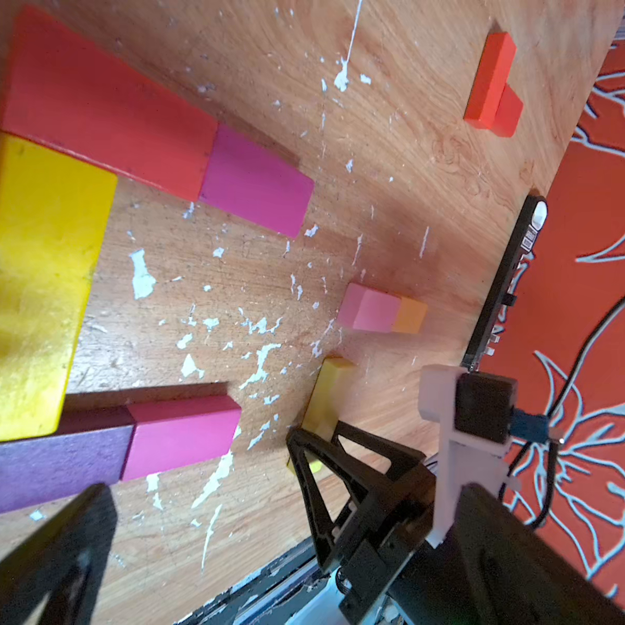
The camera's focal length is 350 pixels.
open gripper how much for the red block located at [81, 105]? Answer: About 2.9 cm
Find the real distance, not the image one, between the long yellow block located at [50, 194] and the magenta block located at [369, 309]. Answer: About 20.2 cm
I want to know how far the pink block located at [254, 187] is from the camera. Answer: About 15.0 cm
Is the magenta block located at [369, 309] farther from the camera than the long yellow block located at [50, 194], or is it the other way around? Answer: The magenta block
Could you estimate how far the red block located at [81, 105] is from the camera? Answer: About 10.0 cm
